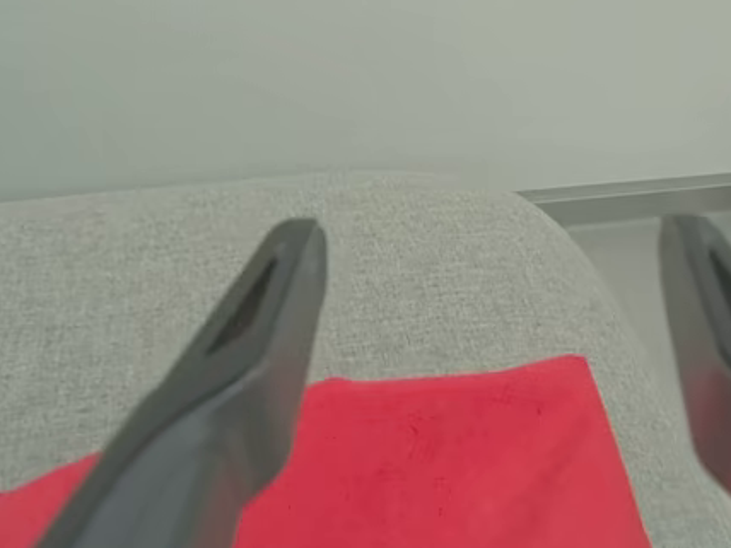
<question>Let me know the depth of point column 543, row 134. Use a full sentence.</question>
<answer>The estimated depth of point column 543, row 134 from the camera is 0.762 meters.</answer>
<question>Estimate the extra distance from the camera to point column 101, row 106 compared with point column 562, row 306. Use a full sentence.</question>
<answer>Measured from the camera, point column 101, row 106 sits behind point column 562, row 306 by 0.291 meters.</answer>
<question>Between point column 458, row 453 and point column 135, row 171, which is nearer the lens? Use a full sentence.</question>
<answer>Between point column 135, row 171 and point column 458, row 453, the one closer to the camera is point column 458, row 453.</answer>
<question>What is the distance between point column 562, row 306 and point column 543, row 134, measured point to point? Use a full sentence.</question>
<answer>The real-world distance between point column 562, row 306 and point column 543, row 134 is approximately 0.414 meters.</answer>
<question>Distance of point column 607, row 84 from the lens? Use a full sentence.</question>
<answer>Measured from the camera, point column 607, row 84 is 0.730 meters away.</answer>
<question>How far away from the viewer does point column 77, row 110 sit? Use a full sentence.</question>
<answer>Along the camera's viewing axis, point column 77, row 110 is 0.670 meters out.</answer>
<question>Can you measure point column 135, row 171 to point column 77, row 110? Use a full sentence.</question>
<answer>Point column 135, row 171 and point column 77, row 110 sit about 0.074 meters from each other.</answer>
